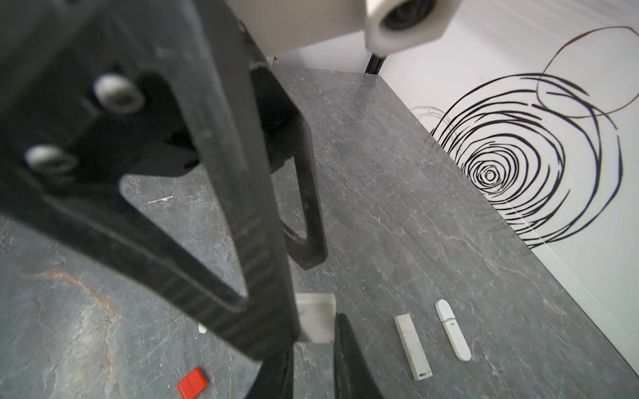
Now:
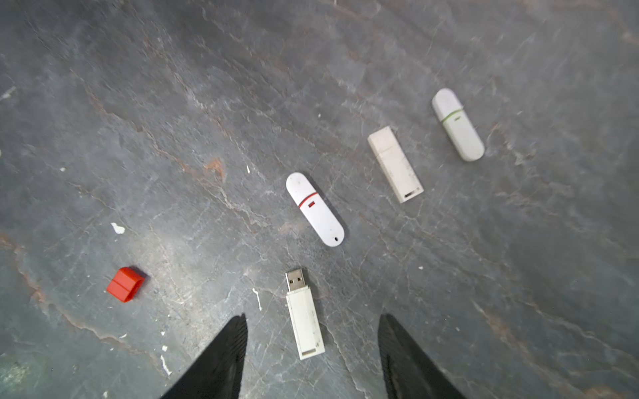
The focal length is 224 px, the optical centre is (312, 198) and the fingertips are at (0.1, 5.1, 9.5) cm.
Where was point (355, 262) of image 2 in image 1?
out of view
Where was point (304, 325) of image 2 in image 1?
out of view
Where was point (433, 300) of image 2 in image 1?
out of view
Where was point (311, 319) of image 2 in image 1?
out of view
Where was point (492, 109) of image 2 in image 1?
[473, 324]
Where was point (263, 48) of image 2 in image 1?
[334, 230]
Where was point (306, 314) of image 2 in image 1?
out of view
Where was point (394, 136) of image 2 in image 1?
[412, 323]
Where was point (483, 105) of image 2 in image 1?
[467, 319]
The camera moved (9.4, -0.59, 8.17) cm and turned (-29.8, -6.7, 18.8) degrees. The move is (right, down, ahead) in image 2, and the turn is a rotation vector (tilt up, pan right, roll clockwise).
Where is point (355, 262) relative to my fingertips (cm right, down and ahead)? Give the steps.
In image 1: out of view, so can't triangulate
Estimated depth ≈ 16.8 cm
Right of the camera ≈ 3.2 cm
Down from the camera ≈ 4.5 cm
Offset = (right, down, depth) − fingertips = (3.2, 4.5, 16.8) − (0.1, 5.1, 9.5) = (3.1, -0.6, 7.3) cm
Is that point where the fingertips would close? no
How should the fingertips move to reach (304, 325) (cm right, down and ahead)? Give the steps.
In image 1: out of view, so can't triangulate
Estimated depth ≈ 15.3 cm
Right of the camera ≈ -0.6 cm
Down from the camera ≈ 8.1 cm
Offset = (right, down, depth) − fingertips = (-0.6, 8.1, 15.3) − (0.1, 5.1, 9.5) = (-0.7, 3.0, 5.8) cm
Is that point where the fingertips would close? no
